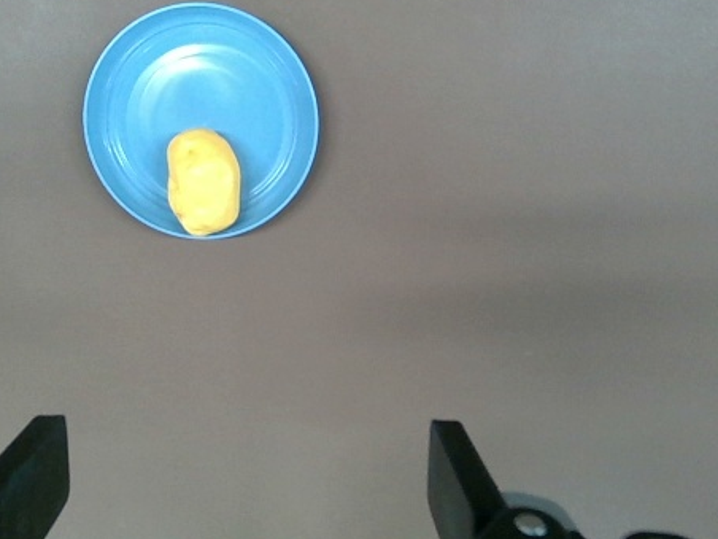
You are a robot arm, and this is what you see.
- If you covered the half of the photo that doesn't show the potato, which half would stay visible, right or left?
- Left.
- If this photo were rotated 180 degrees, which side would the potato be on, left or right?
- Right.
